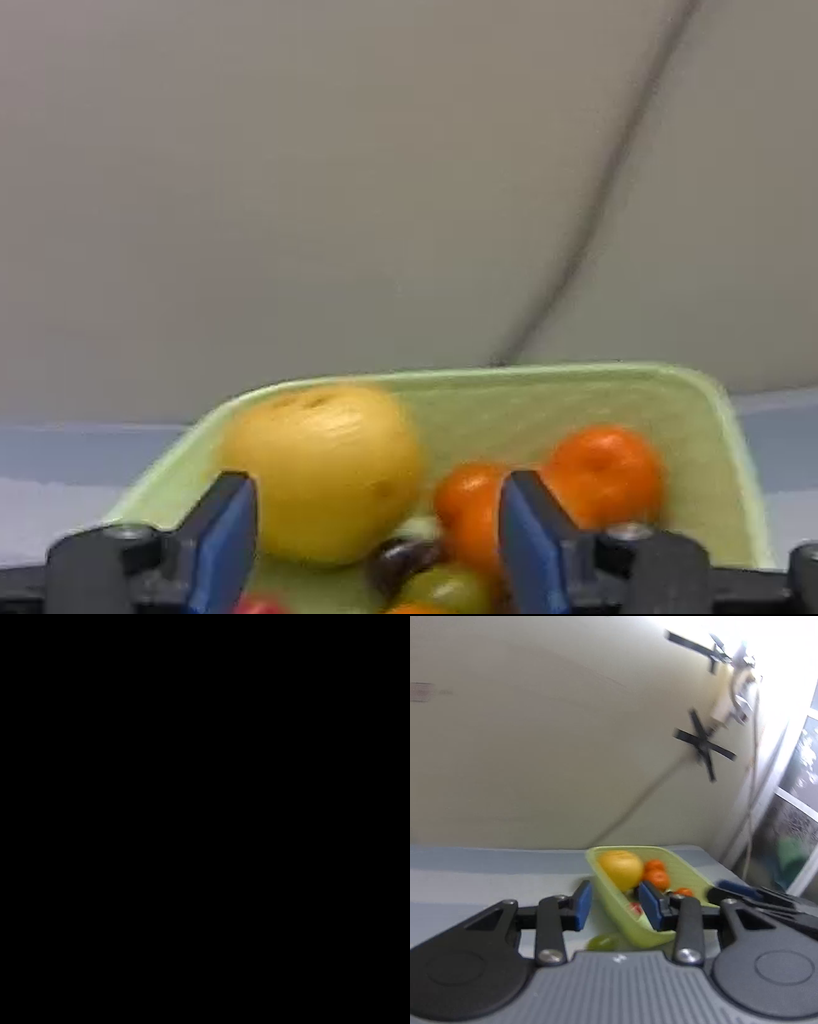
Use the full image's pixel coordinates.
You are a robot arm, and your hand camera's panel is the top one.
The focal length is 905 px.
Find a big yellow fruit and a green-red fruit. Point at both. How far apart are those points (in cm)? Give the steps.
Big yellow fruit: at (329, 478), depth: about 26.5 cm
Green-red fruit: at (447, 588), depth: about 23.1 cm
Difference in the image plane: about 4.0 cm
Depth difference = 26.5 - 23.1 = 3.4 cm
Straight-line distance = sqrt(difference in the image plane^2 + depth difference^2) = sqrt(4.0^2 + 3.4^2) = 5.2 cm
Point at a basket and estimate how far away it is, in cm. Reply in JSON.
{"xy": [743, 473], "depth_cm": 21.6}
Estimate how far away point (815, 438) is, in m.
0.33
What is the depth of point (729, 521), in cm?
21.1
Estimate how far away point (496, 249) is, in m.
0.38
